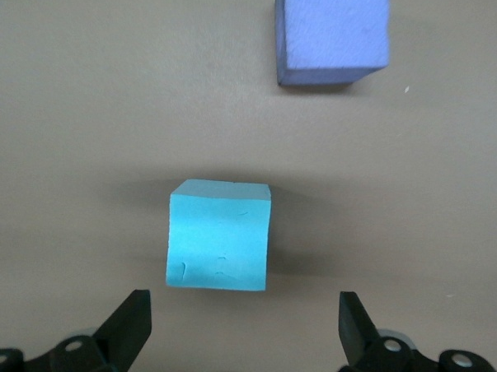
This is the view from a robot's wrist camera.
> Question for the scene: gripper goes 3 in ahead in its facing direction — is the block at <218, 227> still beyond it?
nope
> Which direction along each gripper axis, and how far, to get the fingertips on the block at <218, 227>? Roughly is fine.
Move the gripper 0.02 m left, 0.03 m up and 0.03 m forward.
